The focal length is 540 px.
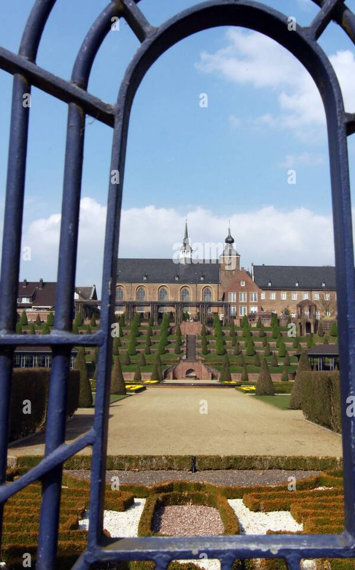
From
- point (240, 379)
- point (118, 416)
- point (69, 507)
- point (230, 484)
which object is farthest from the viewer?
point (240, 379)

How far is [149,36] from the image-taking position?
7.57 ft

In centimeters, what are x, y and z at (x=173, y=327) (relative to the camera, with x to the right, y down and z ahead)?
(-48, 520, 6620)

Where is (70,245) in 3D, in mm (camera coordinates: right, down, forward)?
(-437, -161, 2231)

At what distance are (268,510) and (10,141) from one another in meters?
7.29

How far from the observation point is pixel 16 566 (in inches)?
223

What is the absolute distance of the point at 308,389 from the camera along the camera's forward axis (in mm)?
18613

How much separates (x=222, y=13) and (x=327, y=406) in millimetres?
15880

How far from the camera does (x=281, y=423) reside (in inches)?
688

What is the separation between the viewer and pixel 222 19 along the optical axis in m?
2.44

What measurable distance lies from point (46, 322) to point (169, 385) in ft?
111

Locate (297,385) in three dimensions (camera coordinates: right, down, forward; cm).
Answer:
(496, 418, 2215)

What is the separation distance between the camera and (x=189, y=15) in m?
2.29

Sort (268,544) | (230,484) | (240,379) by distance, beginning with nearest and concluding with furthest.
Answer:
(268,544) < (230,484) < (240,379)

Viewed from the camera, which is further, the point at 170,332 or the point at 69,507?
the point at 170,332

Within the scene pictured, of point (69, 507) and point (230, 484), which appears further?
point (230, 484)

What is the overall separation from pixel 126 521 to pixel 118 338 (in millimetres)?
42707

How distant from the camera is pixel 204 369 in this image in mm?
44485

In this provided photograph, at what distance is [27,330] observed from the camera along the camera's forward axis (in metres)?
53.8

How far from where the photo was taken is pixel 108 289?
2195 millimetres

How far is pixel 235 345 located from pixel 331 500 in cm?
4355

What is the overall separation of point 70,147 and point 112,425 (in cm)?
1523

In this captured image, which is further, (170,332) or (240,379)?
(170,332)
